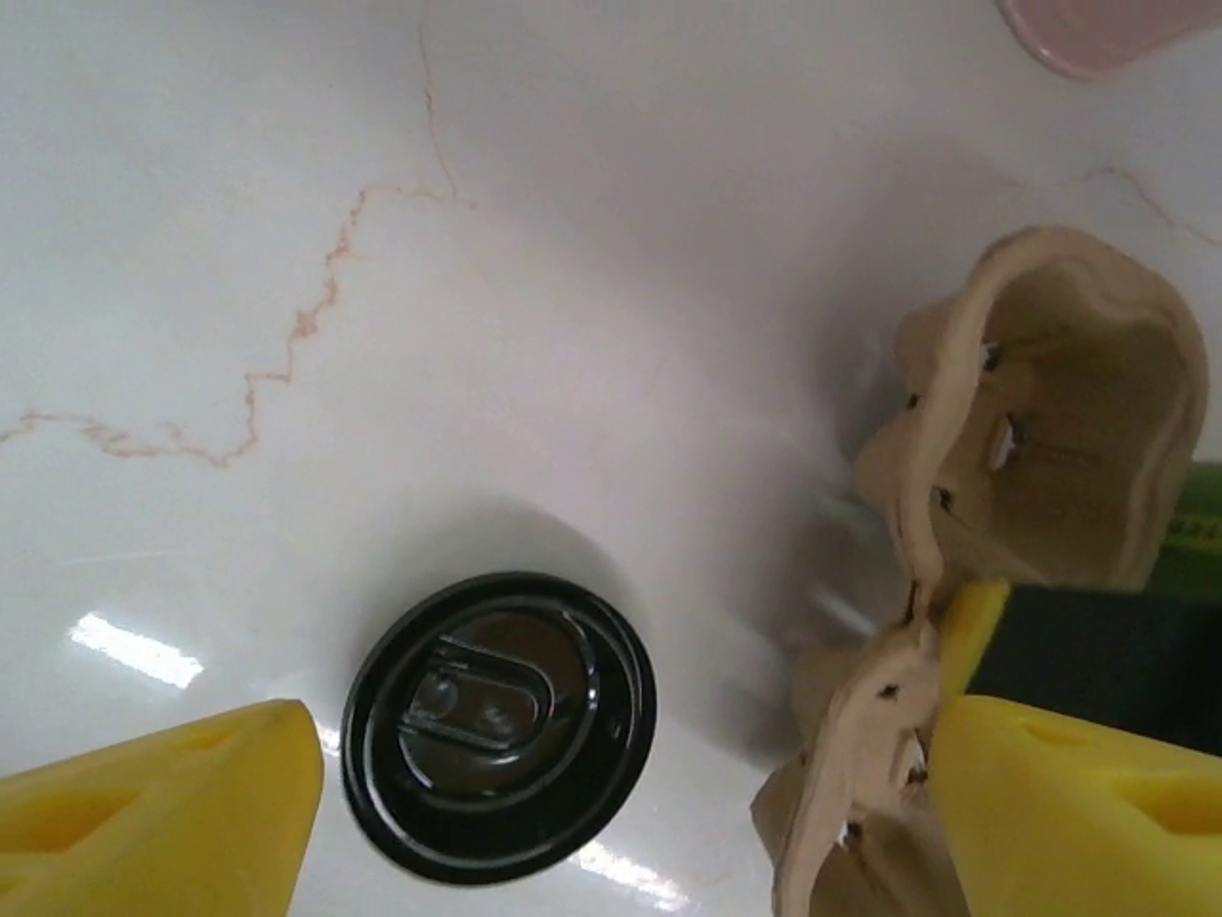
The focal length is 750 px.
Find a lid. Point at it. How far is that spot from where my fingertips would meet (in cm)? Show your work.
Where the fingertips would meet: at (624, 736), depth ≈ 9.4 cm
Lid: at (503, 711), depth ≈ 22.0 cm
Forward = object depth - fingertip depth = 22.0 - 9.4 = 12.6 cm
Right of the fingertips ≈ -3.4 cm
Down from the fingertips ≈ 4.0 cm
Straight-line distance = √(forward² + right² + down²) = √(12.6² + (-3.4)² + 4.0²) = 13.6 cm
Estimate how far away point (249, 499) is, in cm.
20.6
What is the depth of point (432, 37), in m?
0.21
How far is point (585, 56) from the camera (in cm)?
22.3
